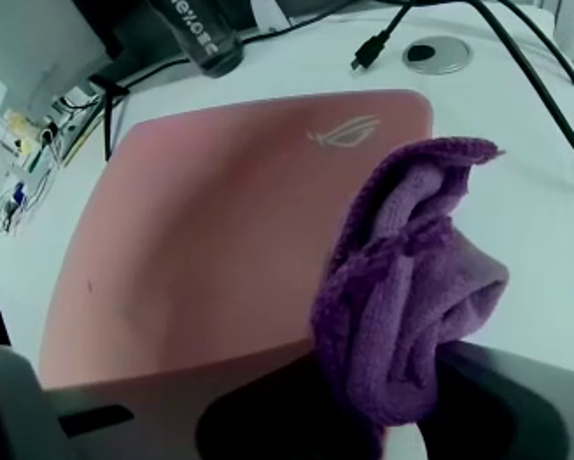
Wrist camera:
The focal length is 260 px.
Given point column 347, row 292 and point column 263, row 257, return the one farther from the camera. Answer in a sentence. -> It would be point column 263, row 257.
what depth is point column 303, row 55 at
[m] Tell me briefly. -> Maybe 0.28 meters.
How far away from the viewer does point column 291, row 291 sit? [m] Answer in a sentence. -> It's about 0.17 meters away.
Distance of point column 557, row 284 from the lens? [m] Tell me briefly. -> Roughly 0.09 meters.
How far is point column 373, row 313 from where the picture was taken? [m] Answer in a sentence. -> It's roughly 0.07 meters from the lens.
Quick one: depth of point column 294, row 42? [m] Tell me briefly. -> Looks like 0.30 meters.
